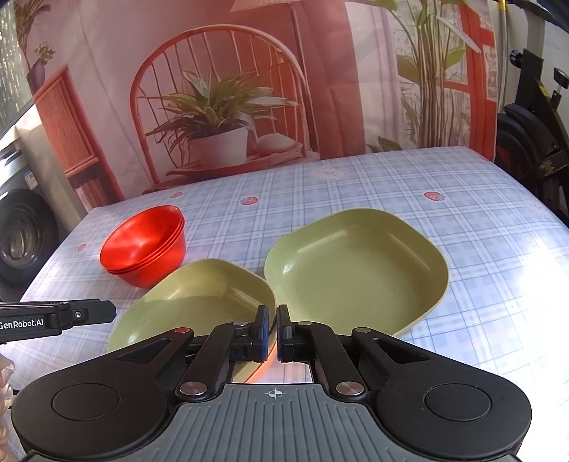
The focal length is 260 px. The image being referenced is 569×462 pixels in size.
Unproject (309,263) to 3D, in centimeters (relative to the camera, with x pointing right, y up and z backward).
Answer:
(3.6, -1.5, -26.4)

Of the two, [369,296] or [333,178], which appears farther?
[333,178]

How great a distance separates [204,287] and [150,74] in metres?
0.526

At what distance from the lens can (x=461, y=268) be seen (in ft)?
0.715

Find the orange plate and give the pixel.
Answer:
(265, 366)

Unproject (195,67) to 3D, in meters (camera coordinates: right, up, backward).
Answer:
(-0.165, 0.384, -0.452)

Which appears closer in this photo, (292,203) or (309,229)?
(309,229)

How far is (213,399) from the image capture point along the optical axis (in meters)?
0.053

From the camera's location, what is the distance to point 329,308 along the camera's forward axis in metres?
0.223

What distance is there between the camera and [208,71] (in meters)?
0.461

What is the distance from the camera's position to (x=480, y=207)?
272 mm

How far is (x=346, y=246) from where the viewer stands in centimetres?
26.8

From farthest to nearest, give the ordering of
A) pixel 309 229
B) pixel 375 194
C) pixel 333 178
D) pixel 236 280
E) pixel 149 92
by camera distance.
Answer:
pixel 149 92
pixel 333 178
pixel 375 194
pixel 309 229
pixel 236 280

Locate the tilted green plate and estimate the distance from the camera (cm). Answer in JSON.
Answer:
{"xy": [199, 302], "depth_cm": 21.7}

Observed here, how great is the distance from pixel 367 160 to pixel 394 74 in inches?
9.41

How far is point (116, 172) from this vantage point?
620 mm

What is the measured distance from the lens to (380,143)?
557 mm

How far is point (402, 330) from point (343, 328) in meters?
0.055

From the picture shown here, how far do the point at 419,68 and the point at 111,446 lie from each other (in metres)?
0.675
